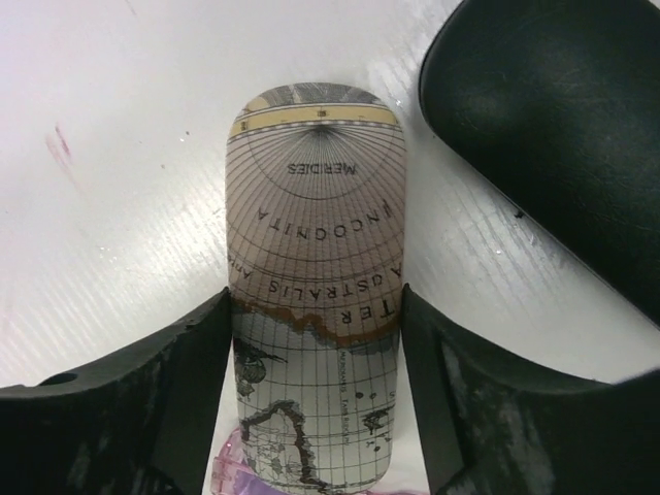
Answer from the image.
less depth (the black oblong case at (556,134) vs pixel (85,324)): black oblong case at (556,134)
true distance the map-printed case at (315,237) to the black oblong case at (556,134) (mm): 76
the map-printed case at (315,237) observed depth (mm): 128
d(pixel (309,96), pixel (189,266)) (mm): 91
